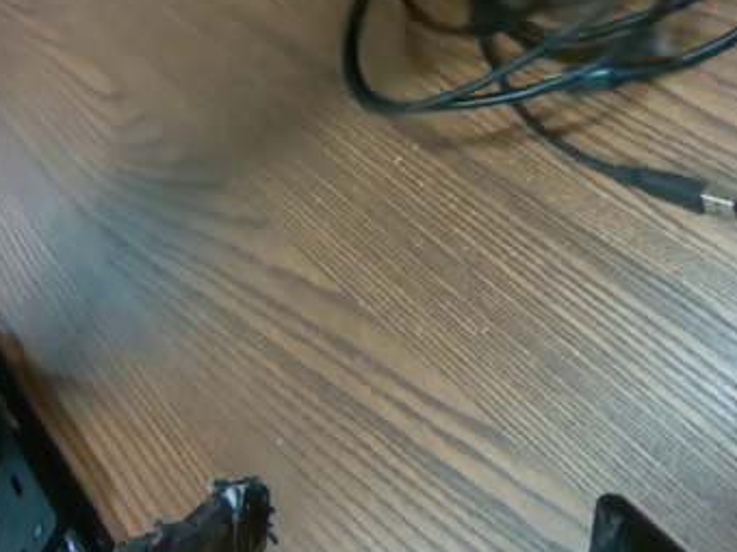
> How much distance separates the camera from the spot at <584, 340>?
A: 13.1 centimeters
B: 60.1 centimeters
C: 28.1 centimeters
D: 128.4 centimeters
C: 28.1 centimeters
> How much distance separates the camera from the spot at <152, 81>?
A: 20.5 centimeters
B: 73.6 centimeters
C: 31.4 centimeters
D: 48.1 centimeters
D: 48.1 centimeters
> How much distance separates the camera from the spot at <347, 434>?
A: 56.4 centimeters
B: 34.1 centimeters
B: 34.1 centimeters
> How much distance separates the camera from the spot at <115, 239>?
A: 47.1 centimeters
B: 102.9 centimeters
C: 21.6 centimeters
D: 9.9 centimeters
A: 47.1 centimeters
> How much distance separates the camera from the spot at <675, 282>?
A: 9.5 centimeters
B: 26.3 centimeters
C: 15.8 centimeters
B: 26.3 centimeters
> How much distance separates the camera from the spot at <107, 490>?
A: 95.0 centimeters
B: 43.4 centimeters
B: 43.4 centimeters
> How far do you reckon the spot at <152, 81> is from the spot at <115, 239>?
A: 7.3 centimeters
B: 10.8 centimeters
B: 10.8 centimeters
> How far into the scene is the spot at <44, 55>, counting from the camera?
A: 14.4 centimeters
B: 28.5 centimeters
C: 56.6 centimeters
C: 56.6 centimeters
